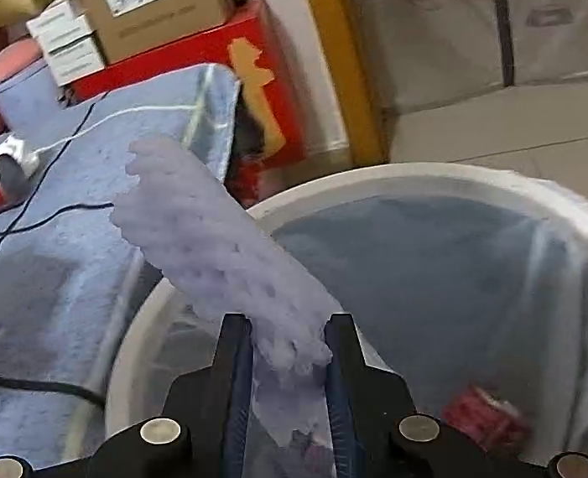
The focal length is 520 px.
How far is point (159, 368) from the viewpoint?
0.815 feet

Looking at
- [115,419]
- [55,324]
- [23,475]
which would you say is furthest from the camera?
[55,324]

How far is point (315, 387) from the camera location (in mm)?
135

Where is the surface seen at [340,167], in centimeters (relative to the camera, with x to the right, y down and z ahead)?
(11.1, -17.1, 122.9)

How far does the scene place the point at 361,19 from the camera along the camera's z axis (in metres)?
1.268

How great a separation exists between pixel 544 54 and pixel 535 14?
0.125 meters

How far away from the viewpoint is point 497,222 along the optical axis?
0.882ft

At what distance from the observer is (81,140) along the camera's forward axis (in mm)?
502

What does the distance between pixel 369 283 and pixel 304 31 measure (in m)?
0.849

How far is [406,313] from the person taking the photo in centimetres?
32.2

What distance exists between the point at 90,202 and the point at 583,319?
0.348m

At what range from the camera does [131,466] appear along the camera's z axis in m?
0.068

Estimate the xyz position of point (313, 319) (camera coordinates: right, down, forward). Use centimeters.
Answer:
(0.5, 2.1, 13.5)

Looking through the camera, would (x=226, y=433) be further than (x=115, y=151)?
No

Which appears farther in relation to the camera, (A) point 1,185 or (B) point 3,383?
(A) point 1,185

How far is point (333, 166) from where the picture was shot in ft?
4.019

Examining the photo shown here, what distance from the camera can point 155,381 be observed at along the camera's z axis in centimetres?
24.2

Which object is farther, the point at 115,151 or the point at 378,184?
the point at 115,151

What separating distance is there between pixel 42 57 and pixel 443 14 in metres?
0.997

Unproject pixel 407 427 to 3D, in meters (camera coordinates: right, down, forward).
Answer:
(0.018, 0.030, 0.078)

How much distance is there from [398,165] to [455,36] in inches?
45.63

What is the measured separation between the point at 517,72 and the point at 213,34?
2.955ft

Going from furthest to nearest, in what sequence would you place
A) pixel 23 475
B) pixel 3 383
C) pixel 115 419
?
pixel 3 383
pixel 115 419
pixel 23 475
